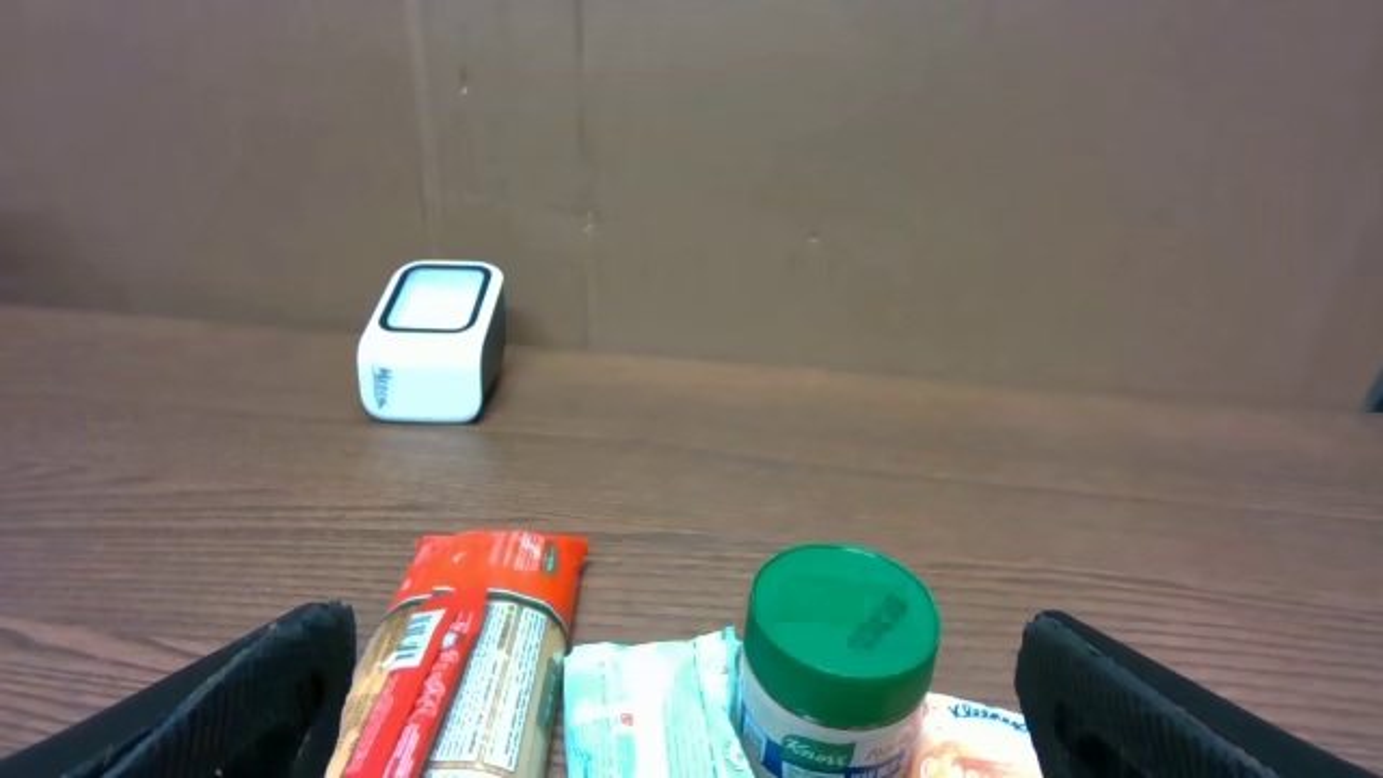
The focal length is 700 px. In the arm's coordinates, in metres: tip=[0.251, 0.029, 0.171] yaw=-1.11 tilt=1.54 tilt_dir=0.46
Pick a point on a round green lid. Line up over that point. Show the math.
Round green lid: at (839, 649)
Where the gripper would land: below the image
Gap right in the image ≈ 0.053 m
Gap up in the image ≈ 0.095 m
Image right, in the arm's axes = (cos(yaw), sin(yaw)) = (cos(-1.11), sin(-1.11)) = (0.445, -0.896)
Image up, in the arm's axes = (-sin(yaw), cos(yaw)) = (0.896, 0.445)
Move = gap right × image right + gap up × image up = 0.053 × (0.445, -0.896) + 0.095 × (0.896, 0.445) = (0.109, -0.005) m
New position = tip + move = (0.251, 0.029) + (0.109, -0.005) = (0.360, 0.024) m
Length of the move = √(0.109² + (-0.005)²) = 0.109 m
Lined up before moving (within 0.02 m)? 0.109 ≥ 0.02, so no
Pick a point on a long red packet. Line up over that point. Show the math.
Long red packet: at (480, 645)
Where the gripper would land: below the image
Gap right in the image ≈ -0.078 m
Gap up in the image ≈ 0.135 m
Image right, in the arm's axes = (cos(yaw), sin(yaw)) = (cos(-1.11), sin(-1.11)) = (0.445, -0.896)
Image up, in the arm's axes = (-sin(yaw), cos(yaw)) = (0.896, 0.445)
Move = gap right × image right + gap up × image up = -0.078 × (0.445, -0.896) + 0.135 × (0.896, 0.445) = (0.086, 0.130) m
New position = tip + move = (0.251, 0.029) + (0.086, 0.130) = (0.337, 0.159) m
Length of the move = √(0.086² + 0.130²) = 0.156 m
Lined up before moving (within 0.02 m)? 0.156 ≥ 0.02, so no
